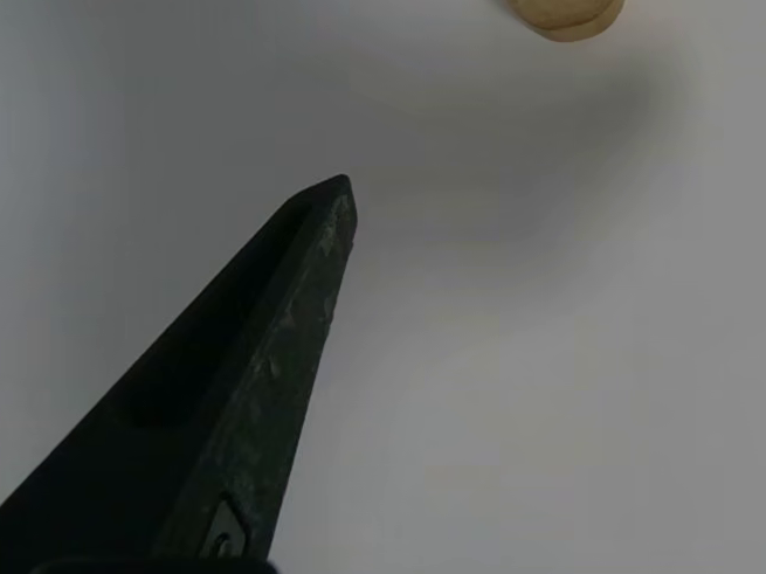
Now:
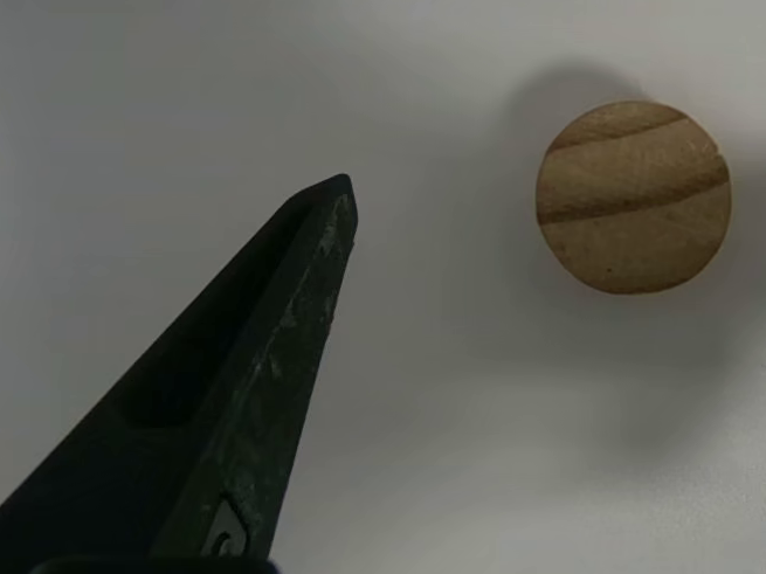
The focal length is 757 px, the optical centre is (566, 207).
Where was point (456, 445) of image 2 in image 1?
[456, 175]
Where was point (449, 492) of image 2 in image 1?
[452, 209]
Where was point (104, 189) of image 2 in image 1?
[212, 13]
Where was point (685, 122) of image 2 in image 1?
out of view
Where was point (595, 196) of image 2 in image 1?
out of view
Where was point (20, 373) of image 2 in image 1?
[155, 147]
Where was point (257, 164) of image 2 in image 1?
out of view
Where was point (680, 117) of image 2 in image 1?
out of view
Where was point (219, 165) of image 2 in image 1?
out of view
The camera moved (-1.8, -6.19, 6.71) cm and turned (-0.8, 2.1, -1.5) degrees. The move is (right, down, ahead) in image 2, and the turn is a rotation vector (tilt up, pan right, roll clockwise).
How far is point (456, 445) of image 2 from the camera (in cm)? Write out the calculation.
In image 1: (456, 175)
Lens distortion: small
With the camera's turn undone = (456, 175) rotated by (0.8, -2.1, 1.5) degrees = (428, 161)
Parallax in y = 161 - 445 = -284 px
Pixels from centre = 161 - 207 = -46 px
Depth = (focal length * move down - pixels from centre * move ahead) / parallax = (757 * (-6.19) - (-46) * 6.71) / (-284) = (-4685.83 - (-308.66)) / (-284) = -4377.17 / (-284) = 15.4 cm
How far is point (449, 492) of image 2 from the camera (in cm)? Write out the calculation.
In image 1: (452, 209)
Lens distortion: small
With the camera's turn undone = (452, 209) rotated by (0.8, -2.1, 1.5) degrees = (424, 195)
Parallax in y = 195 - 492 = -297 px
Pixels from centre = 195 - 207 = -12 px
Depth = (focal length * move down - pixels from centre * move ahead) / parallax = (757 * (-6.19) - (-12) * 6.71) / (-297) = (-4685.83 - (-80.52)) / (-297) = -4605.31 / (-297) = 15.5 cm
